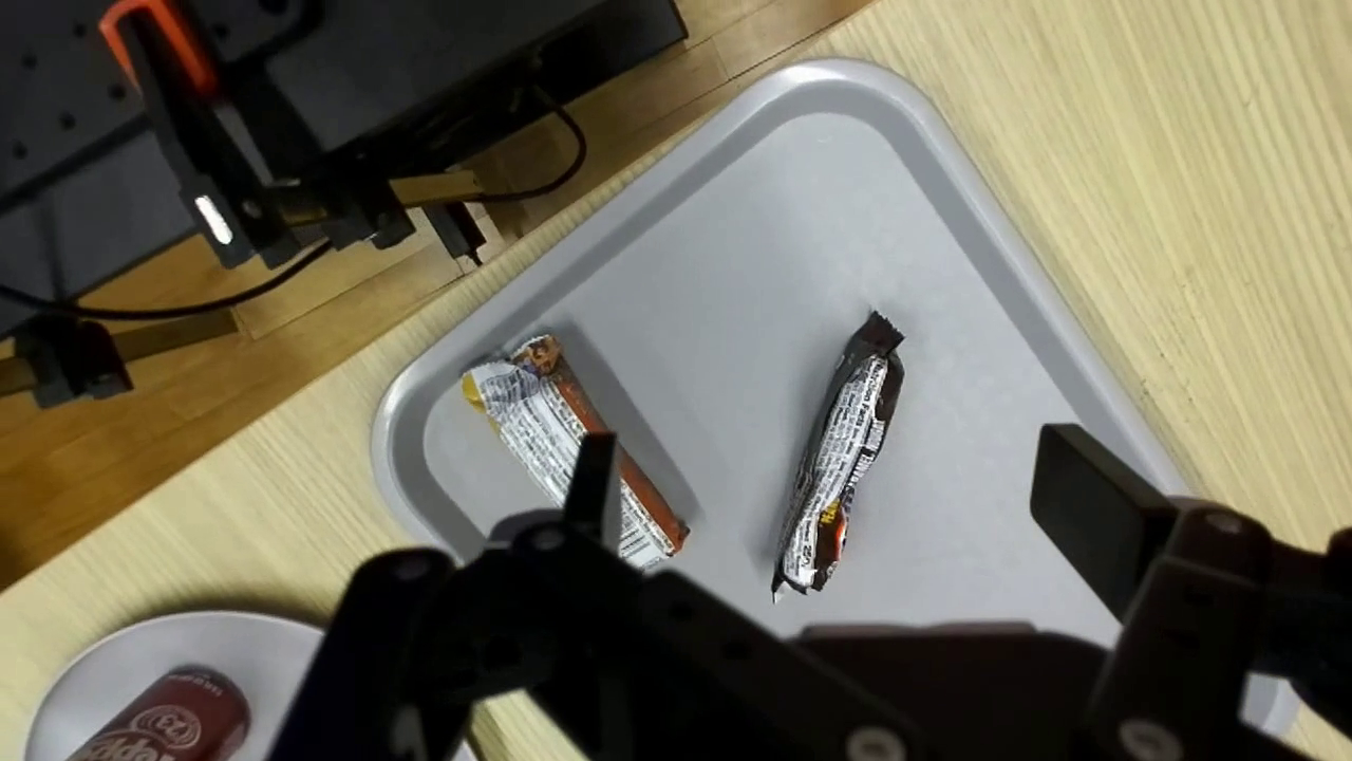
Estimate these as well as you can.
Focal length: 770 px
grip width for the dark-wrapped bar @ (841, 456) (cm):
2.8
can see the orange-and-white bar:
Yep.
